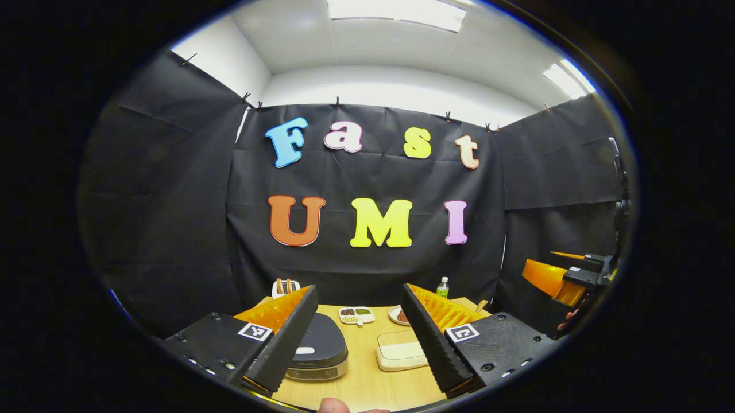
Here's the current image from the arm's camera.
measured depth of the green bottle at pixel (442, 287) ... 650 mm.
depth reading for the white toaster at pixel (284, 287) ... 625 mm.
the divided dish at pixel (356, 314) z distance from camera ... 635 mm.
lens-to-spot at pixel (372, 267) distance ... 882 mm.
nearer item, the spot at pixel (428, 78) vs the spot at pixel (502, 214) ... The spot at pixel (502, 214).
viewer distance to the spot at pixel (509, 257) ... 782 mm.
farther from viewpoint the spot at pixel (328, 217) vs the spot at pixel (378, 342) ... The spot at pixel (328, 217).
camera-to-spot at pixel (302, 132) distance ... 963 mm.
